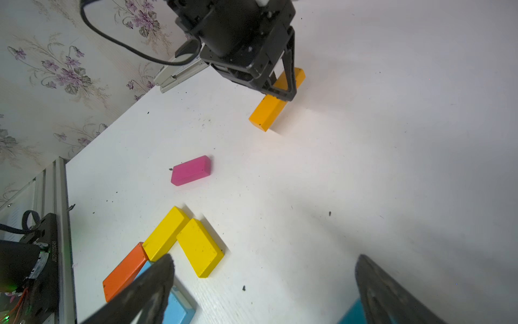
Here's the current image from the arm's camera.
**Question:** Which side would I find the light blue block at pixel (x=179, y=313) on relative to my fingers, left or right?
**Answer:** The answer is left.

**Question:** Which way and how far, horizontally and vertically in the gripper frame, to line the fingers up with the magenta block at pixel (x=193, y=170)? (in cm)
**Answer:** The sideways and vertical offset from the gripper's axis to the magenta block at pixel (x=193, y=170) is 10 centimetres to the left and 5 centimetres down.

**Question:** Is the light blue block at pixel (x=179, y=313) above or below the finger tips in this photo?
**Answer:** The light blue block at pixel (x=179, y=313) appears below the finger tips in the photo.

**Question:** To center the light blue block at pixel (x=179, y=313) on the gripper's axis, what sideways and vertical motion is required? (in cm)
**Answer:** Go 8 centimetres to the left and 12 centimetres down.

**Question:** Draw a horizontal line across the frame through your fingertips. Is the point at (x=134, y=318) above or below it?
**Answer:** The point at (x=134, y=318) appears below the fingertips in the frame.

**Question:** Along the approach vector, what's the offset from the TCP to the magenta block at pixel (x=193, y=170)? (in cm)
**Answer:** 18 centimetres from the fingertips.

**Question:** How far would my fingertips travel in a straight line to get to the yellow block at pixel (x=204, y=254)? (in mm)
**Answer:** It measures 133 millimetres.

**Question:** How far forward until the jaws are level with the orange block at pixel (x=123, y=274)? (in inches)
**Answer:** Close to 3 inches.

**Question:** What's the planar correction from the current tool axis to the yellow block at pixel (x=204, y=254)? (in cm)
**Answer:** The alignment correction needed for the yellow block at pixel (x=204, y=254) in the end effector's frame is 6 centimetres to the left and 9 centimetres down.

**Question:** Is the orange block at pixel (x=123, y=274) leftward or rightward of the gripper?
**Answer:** That's left.

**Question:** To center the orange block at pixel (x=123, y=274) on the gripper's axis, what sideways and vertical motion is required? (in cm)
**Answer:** In the gripper's frame, pointing the fingers straight at the orange block at pixel (x=123, y=274) calls for a shift of 17 centimetres to the left and 13 centimetres down.

